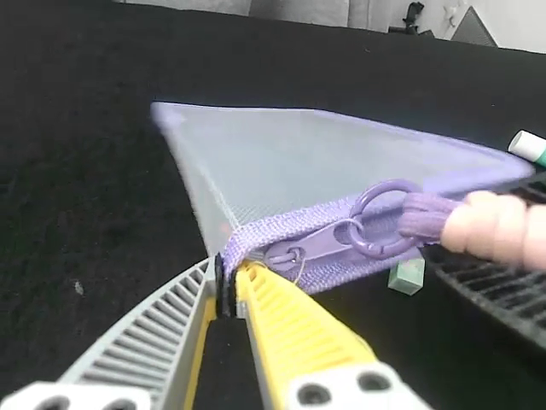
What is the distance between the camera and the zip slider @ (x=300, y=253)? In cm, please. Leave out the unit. 14.7
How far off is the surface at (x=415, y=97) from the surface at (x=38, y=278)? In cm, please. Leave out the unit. 33.1
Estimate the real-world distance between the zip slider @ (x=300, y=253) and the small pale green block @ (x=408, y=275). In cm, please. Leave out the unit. 12.9
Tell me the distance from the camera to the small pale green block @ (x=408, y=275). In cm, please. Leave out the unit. 24.7
